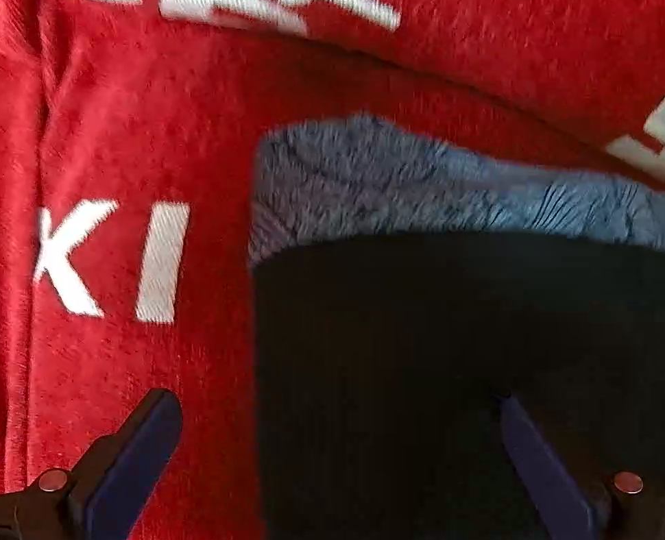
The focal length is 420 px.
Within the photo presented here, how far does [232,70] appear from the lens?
20.0 centimetres

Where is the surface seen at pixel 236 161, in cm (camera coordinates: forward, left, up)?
(18.7, 4.4, 5.0)

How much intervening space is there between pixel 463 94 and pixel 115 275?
0.717 ft

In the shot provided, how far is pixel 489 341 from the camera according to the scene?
131mm

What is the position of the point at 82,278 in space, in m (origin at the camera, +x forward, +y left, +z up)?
(0.163, 0.110, -0.003)

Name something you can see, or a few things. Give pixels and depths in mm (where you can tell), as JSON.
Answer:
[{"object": "blue-grey patterned waistband", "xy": [439, 190]}, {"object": "black pants", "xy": [474, 424], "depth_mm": 135}]

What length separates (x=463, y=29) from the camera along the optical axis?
0.558ft

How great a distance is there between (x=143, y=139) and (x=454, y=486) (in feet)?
0.65

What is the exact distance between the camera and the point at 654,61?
17.8 centimetres

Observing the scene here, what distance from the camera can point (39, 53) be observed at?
6.53 inches

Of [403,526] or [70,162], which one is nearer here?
[403,526]

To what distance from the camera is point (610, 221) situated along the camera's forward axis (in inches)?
5.88

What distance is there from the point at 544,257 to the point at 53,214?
21.3cm

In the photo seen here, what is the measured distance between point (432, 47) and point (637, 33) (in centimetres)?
12.5

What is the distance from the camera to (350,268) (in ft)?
0.46

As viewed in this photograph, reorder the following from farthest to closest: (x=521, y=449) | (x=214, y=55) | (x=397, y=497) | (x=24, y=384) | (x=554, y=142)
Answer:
(x=554, y=142) → (x=214, y=55) → (x=24, y=384) → (x=397, y=497) → (x=521, y=449)

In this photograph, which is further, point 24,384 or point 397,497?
point 24,384

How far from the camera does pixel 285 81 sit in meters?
0.20
